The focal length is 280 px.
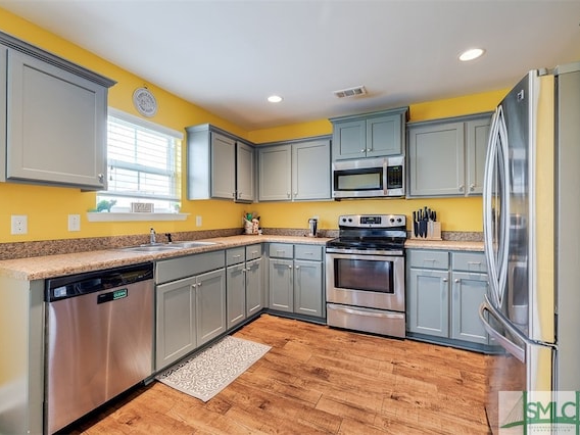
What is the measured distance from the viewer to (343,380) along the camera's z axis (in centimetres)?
215

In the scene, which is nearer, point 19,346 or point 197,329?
point 19,346

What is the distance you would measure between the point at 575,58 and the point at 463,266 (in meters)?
1.94

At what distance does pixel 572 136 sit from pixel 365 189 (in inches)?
85.5

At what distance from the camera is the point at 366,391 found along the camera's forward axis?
79.8 inches

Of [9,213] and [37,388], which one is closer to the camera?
[37,388]

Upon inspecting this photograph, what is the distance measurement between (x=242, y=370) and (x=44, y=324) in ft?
4.54

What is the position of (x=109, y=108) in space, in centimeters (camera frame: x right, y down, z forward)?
(-152, -92, 232)

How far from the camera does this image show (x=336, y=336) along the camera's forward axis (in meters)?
2.95

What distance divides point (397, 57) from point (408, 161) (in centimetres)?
115

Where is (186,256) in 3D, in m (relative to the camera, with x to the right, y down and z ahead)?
(-0.86, 0.32, 2.30)

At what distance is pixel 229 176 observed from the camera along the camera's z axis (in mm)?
3428

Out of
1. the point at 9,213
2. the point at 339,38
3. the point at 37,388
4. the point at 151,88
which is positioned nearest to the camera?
the point at 37,388

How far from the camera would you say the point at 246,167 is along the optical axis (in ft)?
12.4

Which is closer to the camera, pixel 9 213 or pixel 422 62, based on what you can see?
pixel 9 213

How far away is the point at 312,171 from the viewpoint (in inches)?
145

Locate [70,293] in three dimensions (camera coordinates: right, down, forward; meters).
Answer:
(-1.21, 0.42, 1.51)

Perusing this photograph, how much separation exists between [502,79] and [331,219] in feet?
7.38

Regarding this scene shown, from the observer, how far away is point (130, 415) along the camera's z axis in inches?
67.6

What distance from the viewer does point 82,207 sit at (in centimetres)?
213

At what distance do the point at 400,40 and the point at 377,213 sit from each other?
1908mm

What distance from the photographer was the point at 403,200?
346 cm

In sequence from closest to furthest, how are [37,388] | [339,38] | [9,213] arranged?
[37,388] < [9,213] < [339,38]
